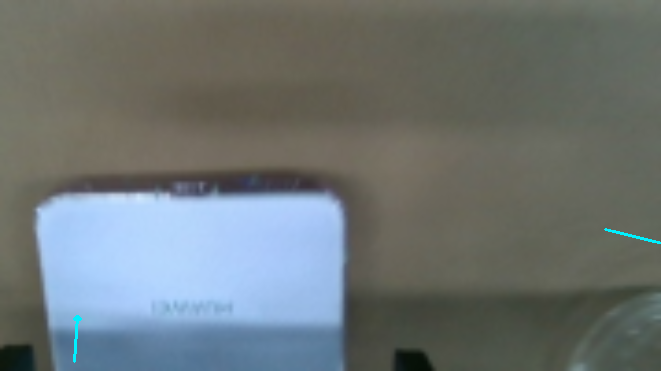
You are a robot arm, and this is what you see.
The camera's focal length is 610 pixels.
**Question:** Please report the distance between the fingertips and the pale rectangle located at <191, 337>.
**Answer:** Approximately 0.019 m

